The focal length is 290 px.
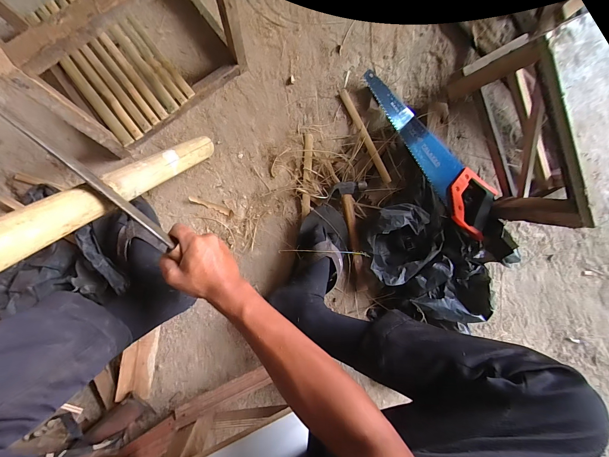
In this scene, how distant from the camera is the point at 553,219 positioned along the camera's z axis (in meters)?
0.54

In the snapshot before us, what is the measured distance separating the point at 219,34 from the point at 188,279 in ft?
1.65

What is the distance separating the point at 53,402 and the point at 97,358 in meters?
0.06

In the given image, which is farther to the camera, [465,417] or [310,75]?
[310,75]

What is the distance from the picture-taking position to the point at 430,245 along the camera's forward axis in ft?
2.02

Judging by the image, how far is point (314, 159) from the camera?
634 mm

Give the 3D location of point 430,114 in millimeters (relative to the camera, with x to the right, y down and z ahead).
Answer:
(285, -256, 645)

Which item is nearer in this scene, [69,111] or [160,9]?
[69,111]

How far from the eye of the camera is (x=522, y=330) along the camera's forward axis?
2.299ft

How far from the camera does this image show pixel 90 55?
55.6 centimetres

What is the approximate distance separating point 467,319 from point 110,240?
2.323 ft

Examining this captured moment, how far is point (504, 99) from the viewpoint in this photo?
70.4 cm

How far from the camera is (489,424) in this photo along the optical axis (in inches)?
13.87

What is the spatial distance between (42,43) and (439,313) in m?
0.74

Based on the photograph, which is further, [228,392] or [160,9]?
[160,9]

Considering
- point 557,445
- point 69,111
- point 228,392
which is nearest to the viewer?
point 557,445

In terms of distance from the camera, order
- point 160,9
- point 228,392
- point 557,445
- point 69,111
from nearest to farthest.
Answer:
point 557,445 < point 69,111 < point 228,392 < point 160,9

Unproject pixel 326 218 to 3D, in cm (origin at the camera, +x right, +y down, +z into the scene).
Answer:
(4.7, -2.2, 61.3)

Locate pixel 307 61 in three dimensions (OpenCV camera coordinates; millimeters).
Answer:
(7, -370, 634)

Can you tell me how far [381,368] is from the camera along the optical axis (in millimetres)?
440

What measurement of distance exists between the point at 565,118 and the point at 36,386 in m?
0.80

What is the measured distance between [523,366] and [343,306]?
0.34 metres

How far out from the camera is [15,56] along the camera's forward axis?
0.33 m
